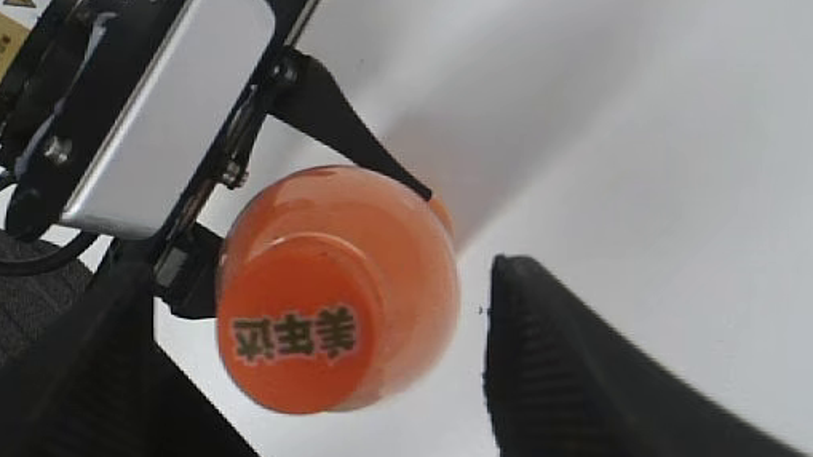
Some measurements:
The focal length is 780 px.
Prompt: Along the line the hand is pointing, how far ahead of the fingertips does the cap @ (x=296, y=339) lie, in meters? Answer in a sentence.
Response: The fingertips would draw even with the cap @ (x=296, y=339) after a forward move of 0.010 m.

